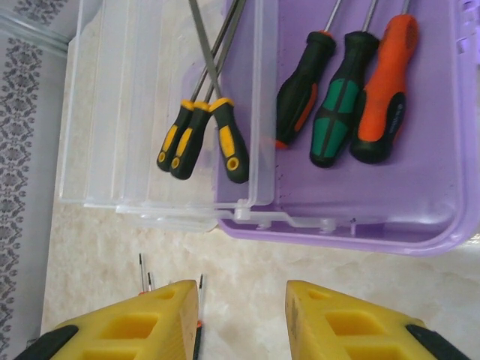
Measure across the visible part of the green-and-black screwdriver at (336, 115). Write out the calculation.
True size: about 10.0 cm
Opposite edges: (318, 165), (368, 33)
Apparent size = sqrt((368 - 318)^2 + (165 - 33)^2) = 141 px
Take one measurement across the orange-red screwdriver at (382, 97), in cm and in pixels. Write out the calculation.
True size: about 10.1 cm
Opposite edges: (371, 163), (398, 15)
Apparent size = sqrt((398 - 371)^2 + (163 - 15)^2) = 150 px
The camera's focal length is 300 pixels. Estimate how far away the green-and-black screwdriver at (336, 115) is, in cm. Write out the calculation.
Depth = focal length * true size / apparent size = 300 * 10.0 / 141 = 21.3 cm
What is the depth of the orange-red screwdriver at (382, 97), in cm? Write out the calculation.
Depth = focal length * true size / apparent size = 300 * 10.1 / 150 = 20.2 cm
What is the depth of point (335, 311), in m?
0.07
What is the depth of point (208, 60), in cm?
22.4
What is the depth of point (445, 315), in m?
0.18
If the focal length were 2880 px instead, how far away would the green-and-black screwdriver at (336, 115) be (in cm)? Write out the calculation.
Depth = focal length * true size / apparent size = 2880 * 10.0 / 141 = 204.3 cm
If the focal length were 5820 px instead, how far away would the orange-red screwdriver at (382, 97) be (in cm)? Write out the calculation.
Depth = focal length * true size / apparent size = 5820 * 10.1 / 150 = 391.9 cm
